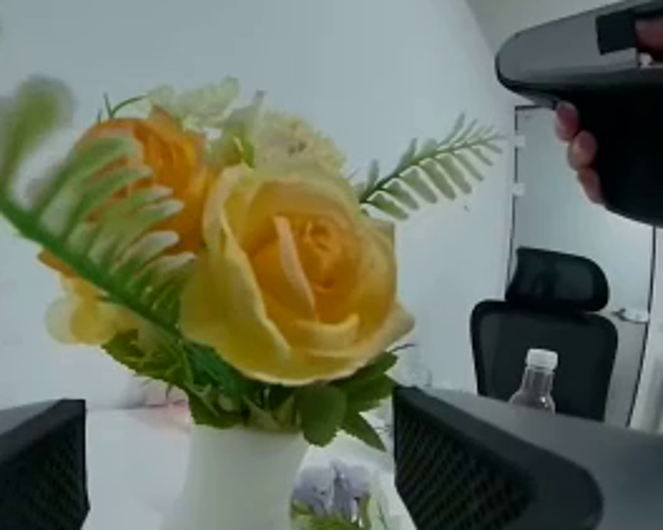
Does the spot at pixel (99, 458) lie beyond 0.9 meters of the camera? No.
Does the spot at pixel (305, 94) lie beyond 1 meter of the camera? No.
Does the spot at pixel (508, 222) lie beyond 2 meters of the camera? Yes.
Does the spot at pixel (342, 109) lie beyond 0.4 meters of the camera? Yes.
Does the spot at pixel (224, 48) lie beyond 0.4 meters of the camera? Yes.
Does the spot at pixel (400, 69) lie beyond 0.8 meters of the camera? Yes.
